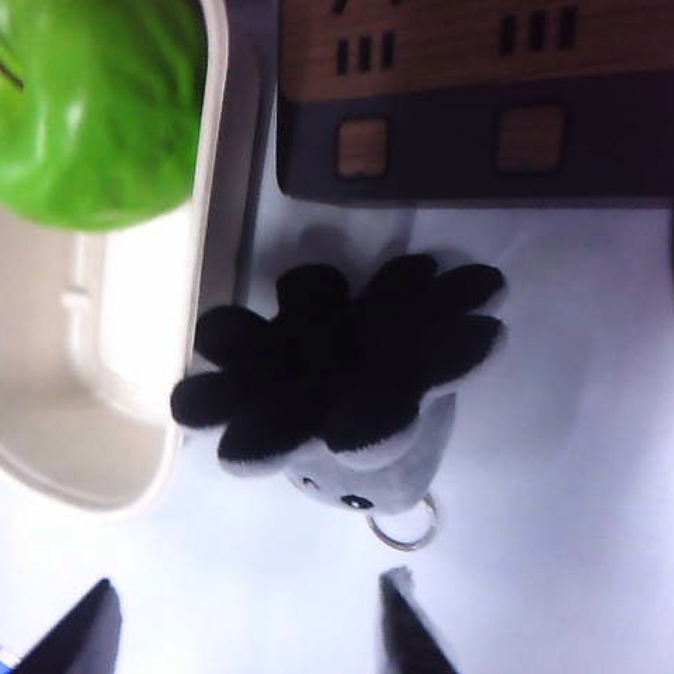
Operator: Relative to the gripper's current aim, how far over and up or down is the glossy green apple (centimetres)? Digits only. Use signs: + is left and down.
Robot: (5.1, -4.9)
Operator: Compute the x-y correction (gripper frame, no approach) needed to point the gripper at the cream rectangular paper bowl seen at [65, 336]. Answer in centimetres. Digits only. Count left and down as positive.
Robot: (9.7, 6.1)
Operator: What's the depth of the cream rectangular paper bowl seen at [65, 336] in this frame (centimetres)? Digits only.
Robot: 27.2
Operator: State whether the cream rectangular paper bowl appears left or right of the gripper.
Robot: left
